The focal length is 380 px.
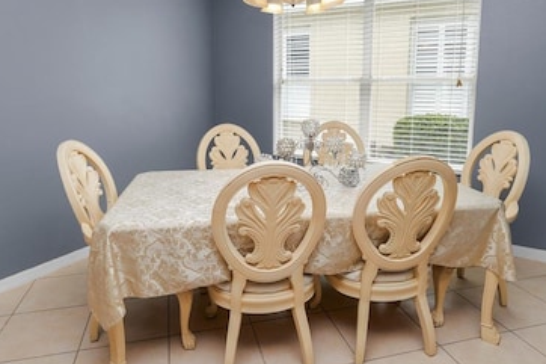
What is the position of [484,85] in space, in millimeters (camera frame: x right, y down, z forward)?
(1564, -722, 2708)

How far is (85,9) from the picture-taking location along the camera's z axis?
261 cm

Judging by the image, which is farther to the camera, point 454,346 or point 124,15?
point 124,15

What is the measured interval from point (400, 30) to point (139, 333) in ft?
9.20

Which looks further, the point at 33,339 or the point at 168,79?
the point at 168,79

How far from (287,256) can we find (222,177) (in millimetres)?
799

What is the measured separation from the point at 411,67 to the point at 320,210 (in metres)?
2.03

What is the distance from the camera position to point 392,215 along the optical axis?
5.25 ft

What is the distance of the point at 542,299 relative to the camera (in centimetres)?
232

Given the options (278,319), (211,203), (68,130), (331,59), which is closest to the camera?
(211,203)

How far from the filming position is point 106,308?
156 cm

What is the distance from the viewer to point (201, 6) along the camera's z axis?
355 centimetres

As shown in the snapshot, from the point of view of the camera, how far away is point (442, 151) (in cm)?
302

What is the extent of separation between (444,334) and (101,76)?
2.81 m

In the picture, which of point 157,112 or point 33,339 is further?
point 157,112

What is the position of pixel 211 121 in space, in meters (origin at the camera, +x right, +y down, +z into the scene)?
(-0.64, -0.65, 3.93)

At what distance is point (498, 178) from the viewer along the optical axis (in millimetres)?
2227

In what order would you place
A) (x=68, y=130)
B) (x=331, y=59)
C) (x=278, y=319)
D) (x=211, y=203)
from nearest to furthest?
(x=211, y=203), (x=278, y=319), (x=68, y=130), (x=331, y=59)

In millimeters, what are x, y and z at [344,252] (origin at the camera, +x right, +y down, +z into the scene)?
(319, 304, 1713)

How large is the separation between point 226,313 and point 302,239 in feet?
2.87

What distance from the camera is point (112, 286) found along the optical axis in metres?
1.53

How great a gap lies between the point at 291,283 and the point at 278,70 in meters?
2.39

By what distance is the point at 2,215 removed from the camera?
7.84 ft
